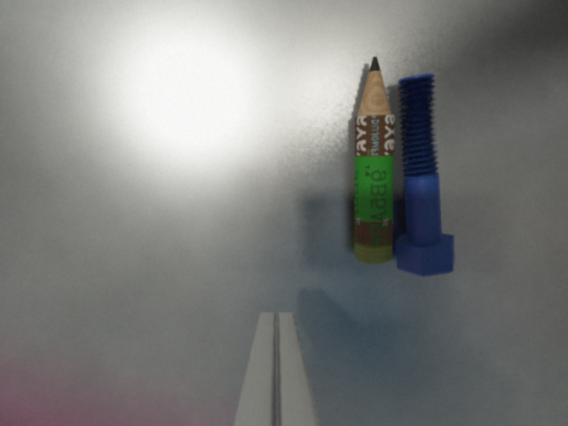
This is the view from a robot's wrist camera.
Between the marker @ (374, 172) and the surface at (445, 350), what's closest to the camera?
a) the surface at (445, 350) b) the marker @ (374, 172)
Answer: b
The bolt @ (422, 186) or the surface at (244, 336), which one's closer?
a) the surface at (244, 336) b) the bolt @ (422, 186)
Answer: b
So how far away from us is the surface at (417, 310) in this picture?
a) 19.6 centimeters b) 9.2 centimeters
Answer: a
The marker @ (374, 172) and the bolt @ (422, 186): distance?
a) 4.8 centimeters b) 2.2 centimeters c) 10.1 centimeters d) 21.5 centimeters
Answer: b
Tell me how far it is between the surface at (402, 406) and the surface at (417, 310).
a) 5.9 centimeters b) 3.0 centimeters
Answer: a
